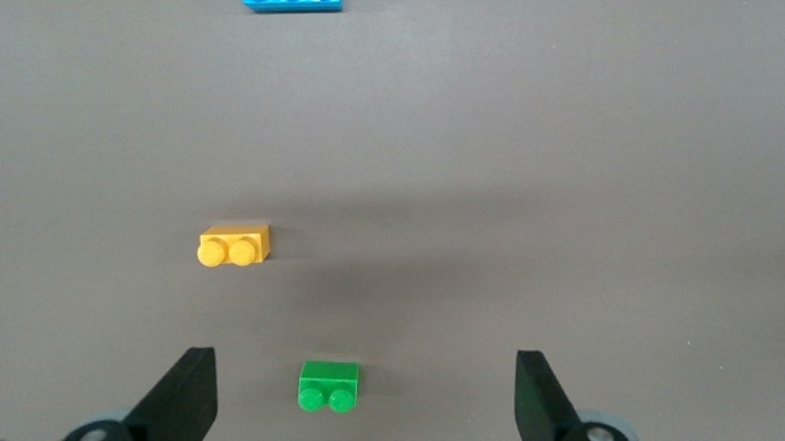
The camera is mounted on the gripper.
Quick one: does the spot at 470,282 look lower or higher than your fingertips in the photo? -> higher
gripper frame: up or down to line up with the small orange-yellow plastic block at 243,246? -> down
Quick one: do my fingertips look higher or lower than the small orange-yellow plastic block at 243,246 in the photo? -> lower
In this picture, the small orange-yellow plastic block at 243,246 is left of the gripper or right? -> left
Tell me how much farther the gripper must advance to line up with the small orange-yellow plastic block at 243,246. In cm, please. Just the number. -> 34.1
